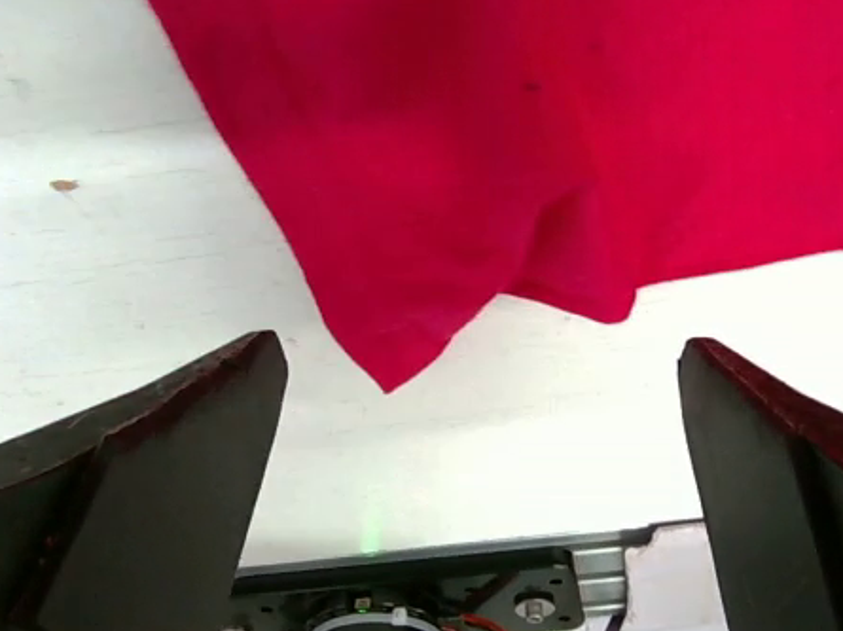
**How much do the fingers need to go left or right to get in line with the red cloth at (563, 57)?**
0.7 inches to the right

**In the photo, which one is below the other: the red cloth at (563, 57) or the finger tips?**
the finger tips

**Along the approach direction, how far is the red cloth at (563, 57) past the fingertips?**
2.8 inches

